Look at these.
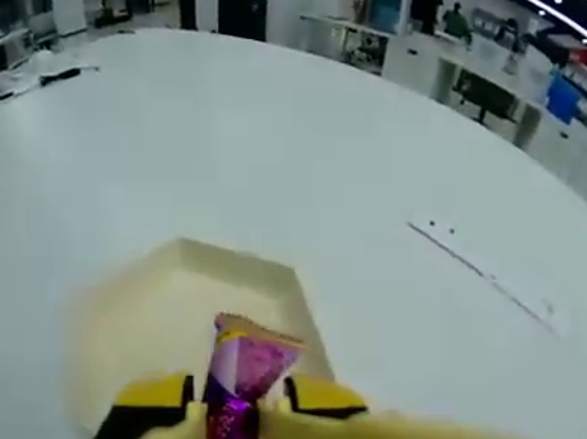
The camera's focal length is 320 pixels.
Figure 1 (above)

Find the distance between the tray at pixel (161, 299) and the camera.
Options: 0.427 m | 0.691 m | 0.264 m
0.264 m

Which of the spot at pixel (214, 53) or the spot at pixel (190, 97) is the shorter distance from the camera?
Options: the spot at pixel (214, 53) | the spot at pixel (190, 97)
the spot at pixel (190, 97)

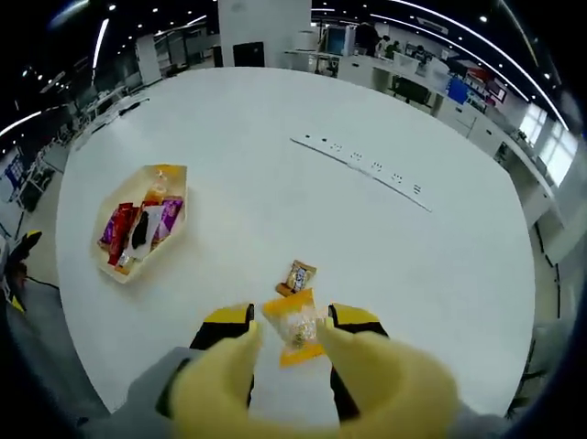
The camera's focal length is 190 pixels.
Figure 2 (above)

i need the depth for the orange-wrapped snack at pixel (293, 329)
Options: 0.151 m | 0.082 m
0.151 m

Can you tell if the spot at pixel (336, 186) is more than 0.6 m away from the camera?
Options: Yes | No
No

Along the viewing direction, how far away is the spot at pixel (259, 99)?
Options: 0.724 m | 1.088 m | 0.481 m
0.481 m

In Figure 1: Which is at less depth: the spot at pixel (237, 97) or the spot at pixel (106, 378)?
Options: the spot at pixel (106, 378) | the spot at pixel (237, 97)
the spot at pixel (106, 378)

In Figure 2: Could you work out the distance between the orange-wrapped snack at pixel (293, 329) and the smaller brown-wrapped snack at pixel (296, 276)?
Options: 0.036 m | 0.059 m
0.059 m

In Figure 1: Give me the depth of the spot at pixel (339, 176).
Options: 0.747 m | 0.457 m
0.457 m

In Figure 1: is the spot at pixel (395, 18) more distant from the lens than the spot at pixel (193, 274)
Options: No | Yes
Yes

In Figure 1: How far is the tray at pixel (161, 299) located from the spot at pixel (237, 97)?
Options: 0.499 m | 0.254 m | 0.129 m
0.499 m

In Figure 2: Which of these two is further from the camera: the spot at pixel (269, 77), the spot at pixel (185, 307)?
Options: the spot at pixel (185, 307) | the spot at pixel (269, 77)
the spot at pixel (269, 77)

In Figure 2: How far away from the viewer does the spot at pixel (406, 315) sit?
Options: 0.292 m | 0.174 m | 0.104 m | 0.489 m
0.174 m

